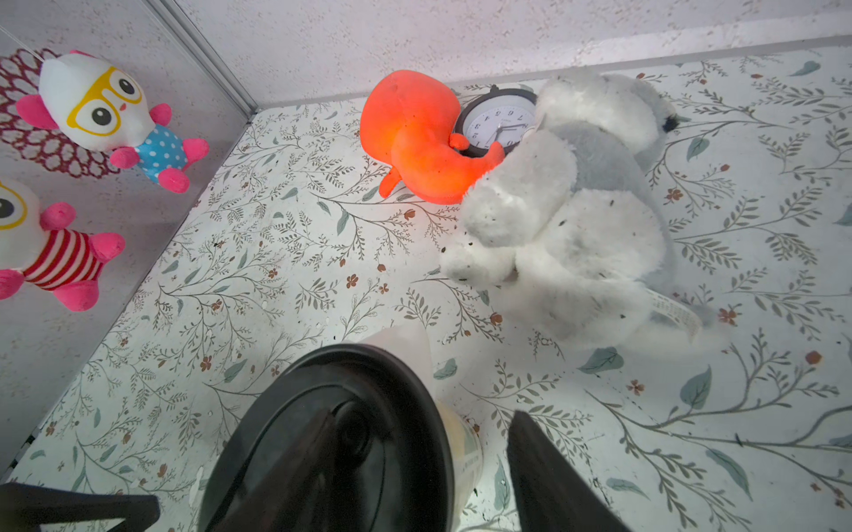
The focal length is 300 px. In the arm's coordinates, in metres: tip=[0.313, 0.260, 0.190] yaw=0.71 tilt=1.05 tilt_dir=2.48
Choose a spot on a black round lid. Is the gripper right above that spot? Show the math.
Black round lid: at (392, 477)
Going straight down, the gripper lands at: (432, 432)
Error right in the picture ≈ -0.011 m
Error up in the picture ≈ -0.011 m
Picture right, in the arm's axes = (cos(yaw), sin(yaw)) = (cos(0.71), sin(0.71)) = (0.758, 0.652)
Picture up, in the arm's axes = (-sin(yaw), cos(yaw)) = (-0.652, 0.758)
Move = error right × picture right + error up × picture up = -0.011 × (0.758, 0.652) + (-0.011) × (-0.652, 0.758) = (-0.001, -0.016) m
New position = tip + move = (0.313, 0.260) + (-0.001, -0.016) = (0.312, 0.244) m
Length of the move = √((-0.001)² + (-0.016)²) = 0.016 m
Lined up (within 0.02 m)? 0.016 < 0.02, so yes
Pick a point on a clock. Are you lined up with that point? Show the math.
Clock: at (498, 117)
Going straight down, the gripper lands at: (432, 432)
Error right in the picture ≈ 0.048 m
Error up in the picture ≈ 0.332 m
Picture right, in the arm's axes = (cos(yaw), sin(yaw)) = (cos(0.71), sin(0.71)) = (0.758, 0.652)
Picture up, in the arm's axes = (-sin(yaw), cos(yaw)) = (-0.652, 0.758)
Move = error right × picture right + error up × picture up = 0.048 × (0.758, 0.652) + 0.332 × (-0.652, 0.758) = (-0.180, 0.283) m
New position = tip + move = (0.313, 0.260) + (-0.180, 0.283) = (0.133, 0.543) m
Length of the move = √((-0.180)² + 0.283²) = 0.335 m
Lined up (within 0.02 m)? 0.335 ≥ 0.02, so no
